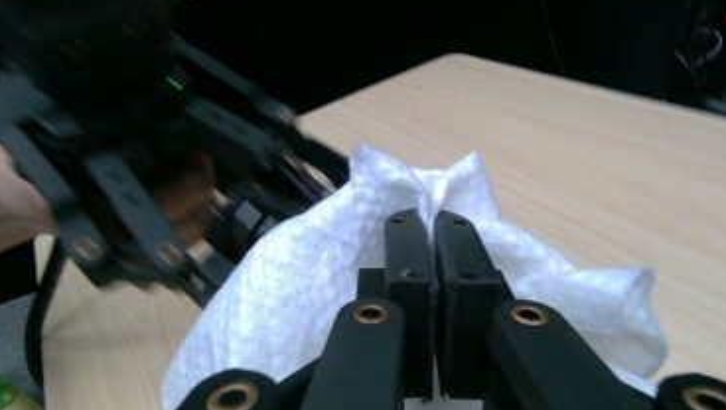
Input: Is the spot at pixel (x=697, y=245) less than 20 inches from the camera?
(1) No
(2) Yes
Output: 2
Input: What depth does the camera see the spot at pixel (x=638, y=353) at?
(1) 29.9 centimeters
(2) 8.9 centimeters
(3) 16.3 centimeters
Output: 2
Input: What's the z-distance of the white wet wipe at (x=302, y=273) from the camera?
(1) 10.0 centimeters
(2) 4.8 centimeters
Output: 1
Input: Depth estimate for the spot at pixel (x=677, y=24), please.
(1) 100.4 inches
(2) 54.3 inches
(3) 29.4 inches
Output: 2
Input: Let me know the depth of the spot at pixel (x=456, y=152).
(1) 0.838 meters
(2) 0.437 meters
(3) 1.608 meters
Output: 2
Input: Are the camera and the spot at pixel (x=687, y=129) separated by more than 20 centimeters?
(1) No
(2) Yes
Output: 2
